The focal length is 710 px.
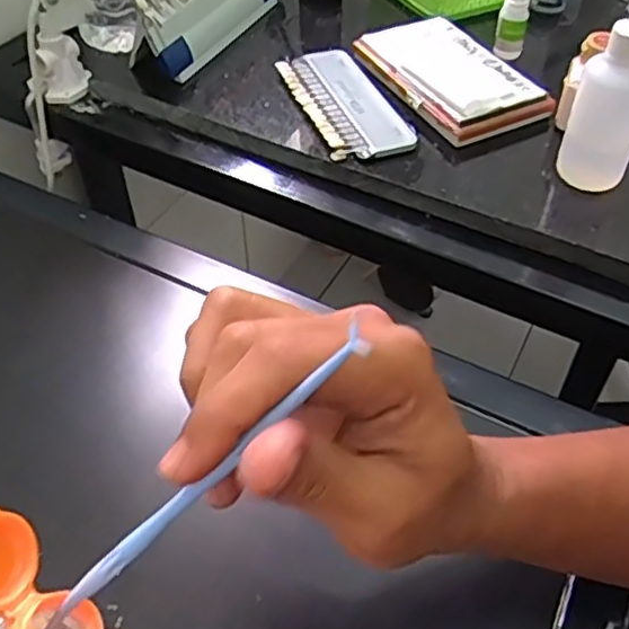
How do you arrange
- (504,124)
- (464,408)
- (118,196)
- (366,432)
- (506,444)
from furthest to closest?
(118,196), (504,124), (464,408), (506,444), (366,432)

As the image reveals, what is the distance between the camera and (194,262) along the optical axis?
1.786 feet

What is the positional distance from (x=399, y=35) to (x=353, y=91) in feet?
0.23

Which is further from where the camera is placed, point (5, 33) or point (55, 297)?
point (5, 33)

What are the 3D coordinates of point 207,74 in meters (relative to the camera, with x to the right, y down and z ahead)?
(-0.090, -0.204, 0.598)

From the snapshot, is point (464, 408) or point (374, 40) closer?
point (464, 408)

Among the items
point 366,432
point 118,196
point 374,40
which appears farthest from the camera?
point 118,196

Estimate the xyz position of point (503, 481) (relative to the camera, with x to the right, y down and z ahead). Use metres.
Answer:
(0.077, 0.068, 0.291)

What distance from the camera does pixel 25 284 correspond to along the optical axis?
570 millimetres

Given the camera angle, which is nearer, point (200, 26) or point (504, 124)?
point (504, 124)

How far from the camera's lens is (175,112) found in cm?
56.8

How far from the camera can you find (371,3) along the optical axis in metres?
0.73

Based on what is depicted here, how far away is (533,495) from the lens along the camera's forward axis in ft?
0.97

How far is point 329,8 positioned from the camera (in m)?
0.68

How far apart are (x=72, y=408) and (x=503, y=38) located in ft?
1.54

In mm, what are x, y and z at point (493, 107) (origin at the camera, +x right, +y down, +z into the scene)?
(135, -156, 520)

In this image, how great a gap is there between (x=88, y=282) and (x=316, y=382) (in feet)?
1.27

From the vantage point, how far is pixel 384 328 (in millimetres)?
253

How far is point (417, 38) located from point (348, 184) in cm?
15.8

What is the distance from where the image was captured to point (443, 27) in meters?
0.60

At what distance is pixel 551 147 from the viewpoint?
1.763 feet

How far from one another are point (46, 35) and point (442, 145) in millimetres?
329

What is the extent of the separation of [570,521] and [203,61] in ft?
1.52
